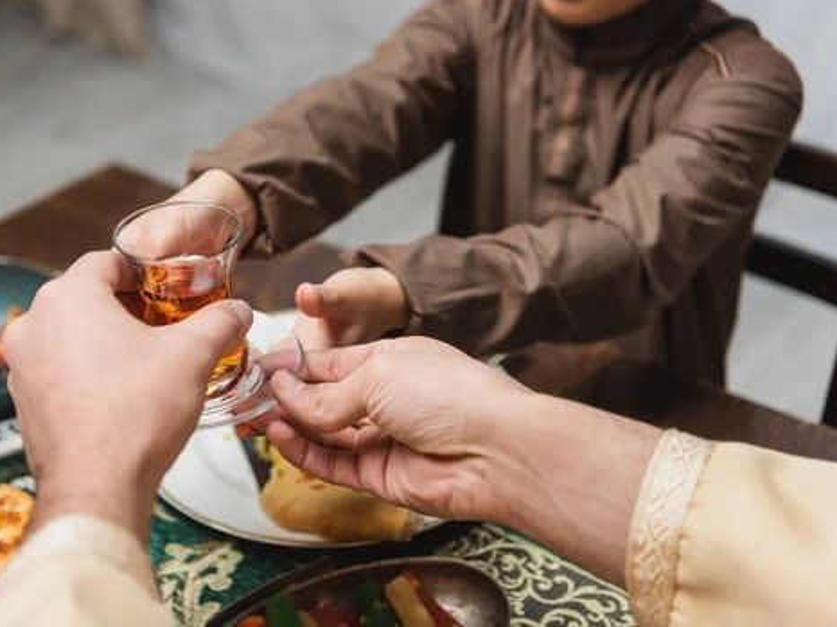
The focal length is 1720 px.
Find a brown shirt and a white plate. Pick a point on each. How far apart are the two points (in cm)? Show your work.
Brown shirt: pixel (548, 169), depth ≈ 133.5 cm
White plate: pixel (234, 493), depth ≈ 107.0 cm
Gap in the image plane ≈ 31.6 cm
Depth gap = 133.5 - 107.0 = 26.5 cm
Total distance = sqrt(gap in the image plane^2 + depth gap^2) = sqrt(31.6^2 + 26.5^2) = 41.2 cm
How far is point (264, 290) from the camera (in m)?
1.26
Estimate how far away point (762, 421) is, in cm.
111.5
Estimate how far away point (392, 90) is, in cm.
131.4
